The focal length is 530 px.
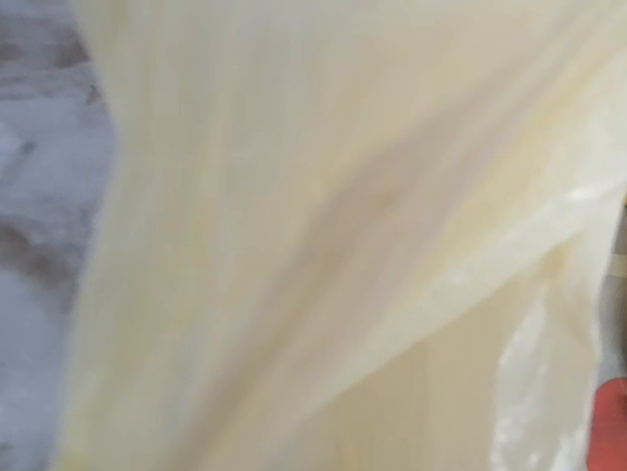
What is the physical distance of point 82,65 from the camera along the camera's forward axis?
0.493ft

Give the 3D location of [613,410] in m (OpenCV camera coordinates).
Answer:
(0.086, 0.047, 0.136)

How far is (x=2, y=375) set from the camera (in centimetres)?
12.0

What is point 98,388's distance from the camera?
12.0 centimetres

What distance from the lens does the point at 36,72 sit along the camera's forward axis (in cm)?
14.7

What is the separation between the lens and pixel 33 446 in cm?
11.5

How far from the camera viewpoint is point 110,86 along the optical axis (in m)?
0.149

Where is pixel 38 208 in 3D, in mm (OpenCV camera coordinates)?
(-55, -4, 134)

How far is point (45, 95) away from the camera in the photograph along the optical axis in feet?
0.476

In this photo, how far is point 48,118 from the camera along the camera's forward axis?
0.143 metres

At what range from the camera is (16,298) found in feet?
0.414

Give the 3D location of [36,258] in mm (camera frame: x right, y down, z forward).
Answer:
(-55, 6, 130)
